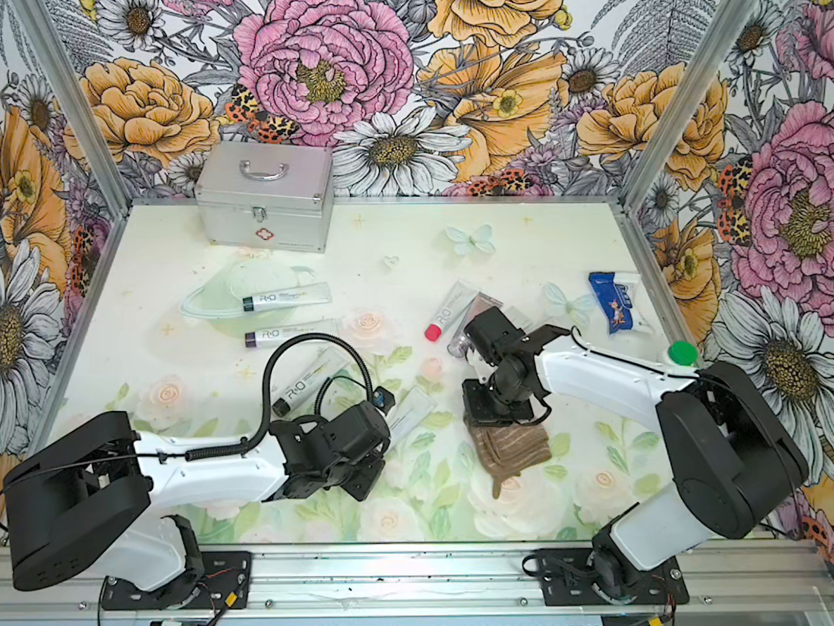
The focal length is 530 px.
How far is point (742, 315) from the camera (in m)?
0.930
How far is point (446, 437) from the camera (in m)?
0.892
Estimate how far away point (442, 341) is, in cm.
100.3
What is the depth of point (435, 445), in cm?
88.3
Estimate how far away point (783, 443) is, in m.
0.471
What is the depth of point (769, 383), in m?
0.871
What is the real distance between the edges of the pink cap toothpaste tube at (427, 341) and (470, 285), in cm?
15.9
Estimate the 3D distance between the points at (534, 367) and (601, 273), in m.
0.506
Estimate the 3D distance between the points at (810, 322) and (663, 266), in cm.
37.8
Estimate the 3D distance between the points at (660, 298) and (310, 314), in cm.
72.0
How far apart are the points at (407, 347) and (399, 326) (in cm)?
4.5
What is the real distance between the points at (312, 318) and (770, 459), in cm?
72.6
